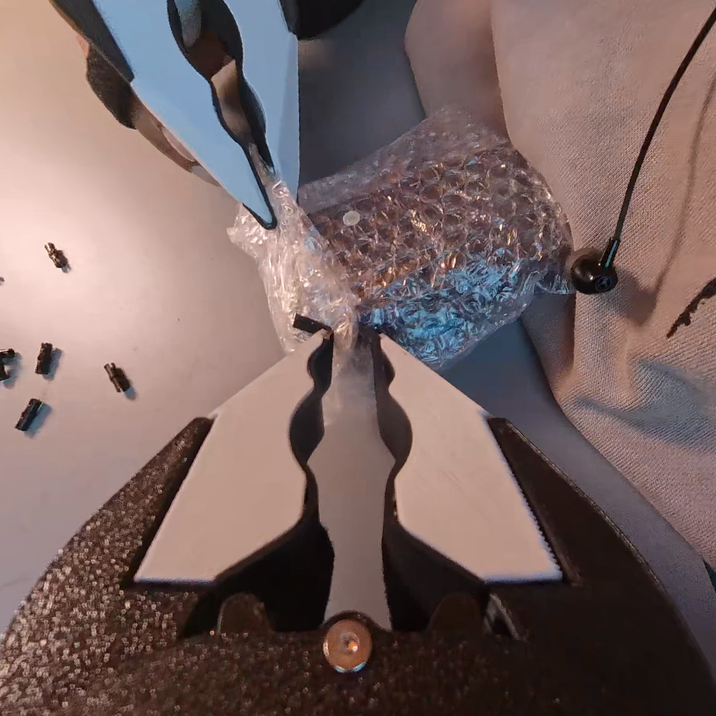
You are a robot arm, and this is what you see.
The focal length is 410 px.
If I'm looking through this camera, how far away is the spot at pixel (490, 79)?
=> 19.6 cm
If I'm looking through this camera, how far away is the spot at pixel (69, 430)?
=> 19.8 cm
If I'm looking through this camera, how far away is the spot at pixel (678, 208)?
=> 12.0 cm
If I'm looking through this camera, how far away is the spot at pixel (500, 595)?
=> 6.0 cm
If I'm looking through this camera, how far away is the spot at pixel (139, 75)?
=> 15.1 cm
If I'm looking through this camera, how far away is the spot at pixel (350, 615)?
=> 14.2 cm
